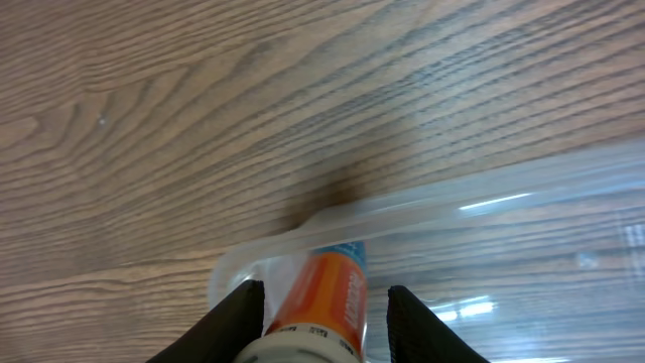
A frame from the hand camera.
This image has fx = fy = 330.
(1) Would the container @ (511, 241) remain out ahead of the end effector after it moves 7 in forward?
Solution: nope
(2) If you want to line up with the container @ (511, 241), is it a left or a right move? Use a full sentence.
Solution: To center on the container @ (511, 241), the arm must translate right.
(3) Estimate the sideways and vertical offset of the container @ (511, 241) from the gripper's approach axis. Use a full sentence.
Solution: The alignment correction needed for the container @ (511, 241) in the gripper's frame is 4.2 in to the right and 1.5 in down.
